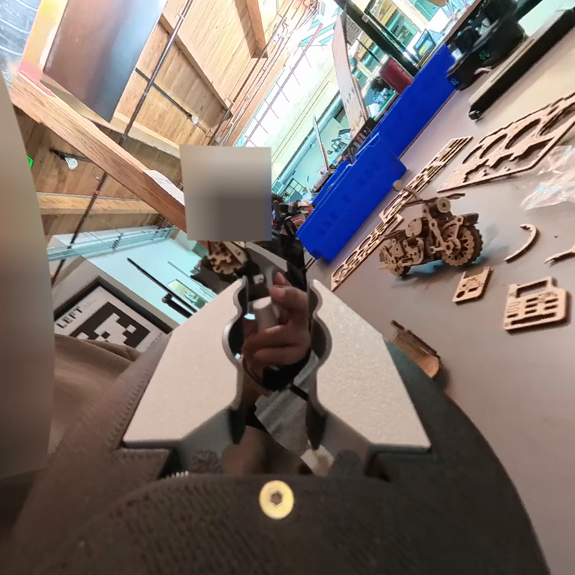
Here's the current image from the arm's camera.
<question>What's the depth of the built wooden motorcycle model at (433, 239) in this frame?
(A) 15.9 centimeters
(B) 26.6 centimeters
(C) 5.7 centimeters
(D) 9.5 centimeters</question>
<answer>B</answer>
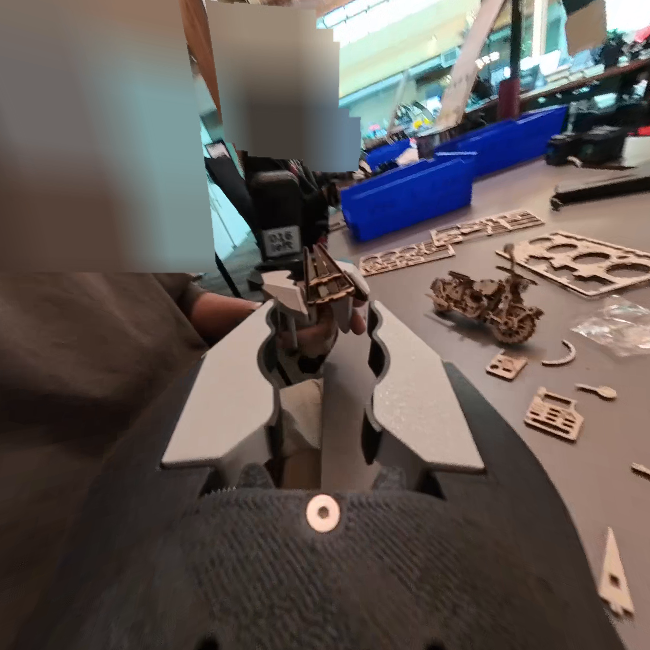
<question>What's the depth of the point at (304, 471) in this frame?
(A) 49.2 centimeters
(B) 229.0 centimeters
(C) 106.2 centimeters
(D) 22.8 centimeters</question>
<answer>D</answer>
